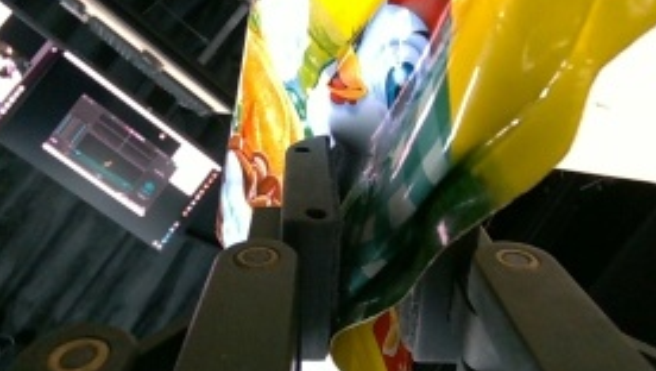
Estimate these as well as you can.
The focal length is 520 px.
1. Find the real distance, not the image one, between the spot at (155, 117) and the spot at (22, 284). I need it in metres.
I'd say 1.156m.
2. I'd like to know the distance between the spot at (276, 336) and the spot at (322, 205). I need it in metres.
They're about 0.030m apart.
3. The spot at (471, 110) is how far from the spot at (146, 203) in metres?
Just about 1.900m.
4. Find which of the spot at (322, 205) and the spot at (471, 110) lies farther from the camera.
The spot at (322, 205), it's more distant.
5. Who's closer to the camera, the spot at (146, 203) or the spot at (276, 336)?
The spot at (276, 336), it seems.
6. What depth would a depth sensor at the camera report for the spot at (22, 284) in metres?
Roughly 2.307m from the viewpoint.
